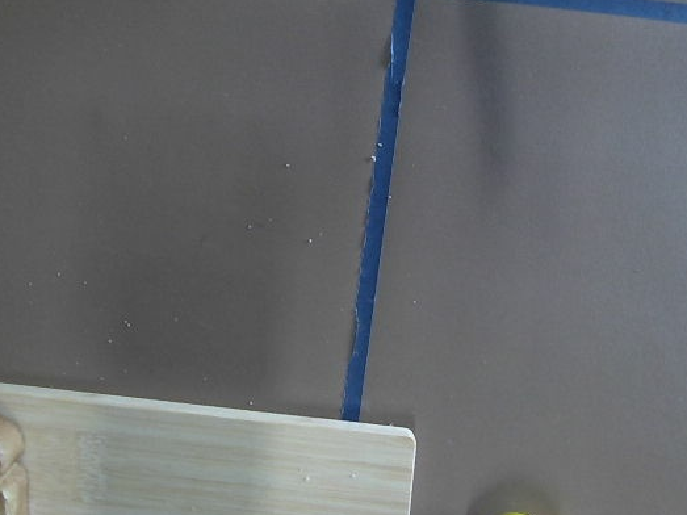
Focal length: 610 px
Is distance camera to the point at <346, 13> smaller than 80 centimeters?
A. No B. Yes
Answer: B
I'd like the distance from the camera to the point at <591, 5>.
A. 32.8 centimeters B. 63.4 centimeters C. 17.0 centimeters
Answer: A
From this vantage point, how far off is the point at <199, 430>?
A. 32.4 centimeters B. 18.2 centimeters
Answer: A
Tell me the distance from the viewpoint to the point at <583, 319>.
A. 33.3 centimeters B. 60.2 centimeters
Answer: A
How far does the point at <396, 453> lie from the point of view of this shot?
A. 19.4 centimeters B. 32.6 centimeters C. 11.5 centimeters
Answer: B
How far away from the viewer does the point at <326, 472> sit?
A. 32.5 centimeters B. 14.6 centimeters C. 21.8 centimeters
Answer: A
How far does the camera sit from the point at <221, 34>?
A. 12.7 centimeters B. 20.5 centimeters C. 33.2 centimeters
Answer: C
